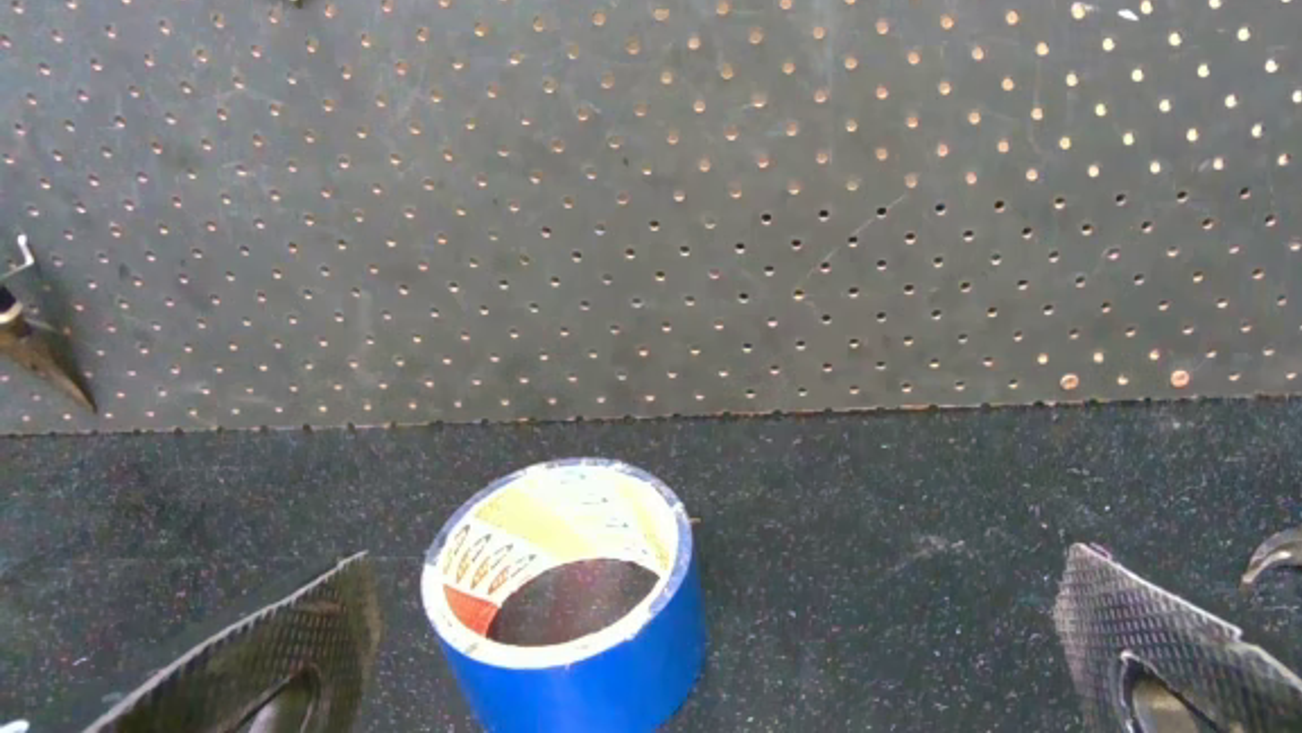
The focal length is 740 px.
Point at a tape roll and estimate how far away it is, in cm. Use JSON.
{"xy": [559, 571], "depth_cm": 29.8}
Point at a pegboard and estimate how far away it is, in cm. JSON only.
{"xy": [900, 164], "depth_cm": 31.7}
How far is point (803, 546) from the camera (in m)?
0.301
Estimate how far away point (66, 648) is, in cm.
29.3
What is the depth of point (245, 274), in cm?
37.1
